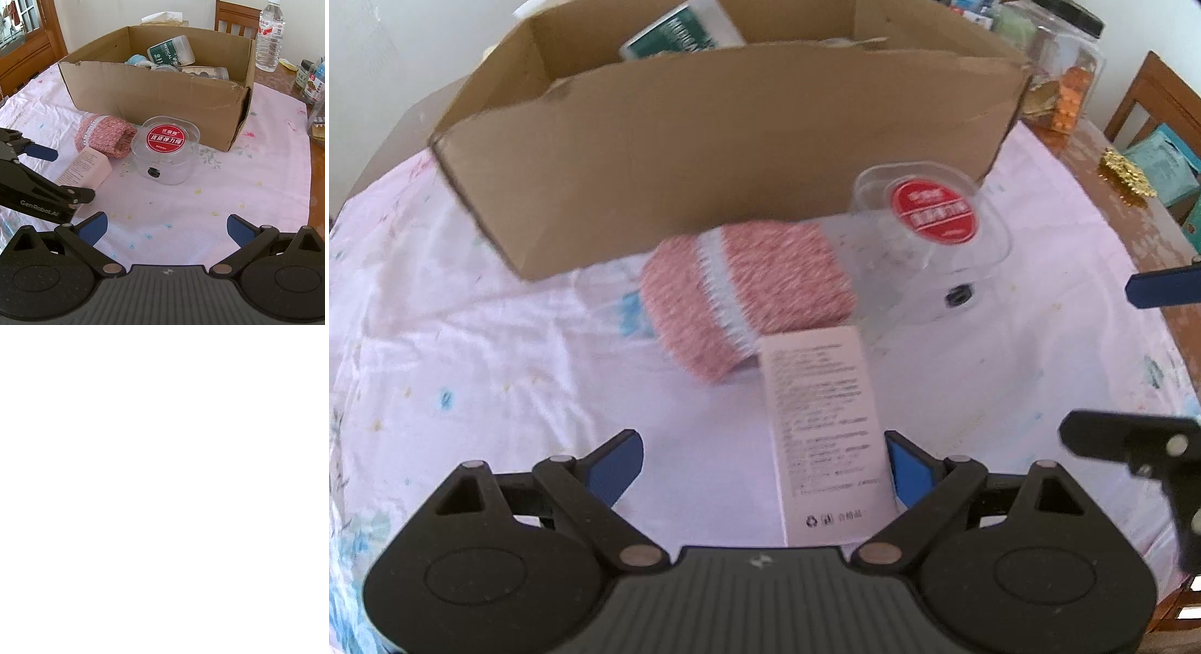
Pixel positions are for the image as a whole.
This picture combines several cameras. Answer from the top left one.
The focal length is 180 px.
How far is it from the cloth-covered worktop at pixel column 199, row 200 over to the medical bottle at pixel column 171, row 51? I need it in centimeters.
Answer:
Approx. 29.1 centimeters
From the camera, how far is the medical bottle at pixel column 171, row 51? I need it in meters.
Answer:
Approx. 0.325 meters
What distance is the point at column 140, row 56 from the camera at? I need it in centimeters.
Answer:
Approx. 35.5 centimeters
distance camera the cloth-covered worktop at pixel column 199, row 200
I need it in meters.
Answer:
Approx. 0.206 meters
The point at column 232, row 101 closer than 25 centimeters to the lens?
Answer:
Yes
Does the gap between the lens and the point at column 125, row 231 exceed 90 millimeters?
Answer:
Yes
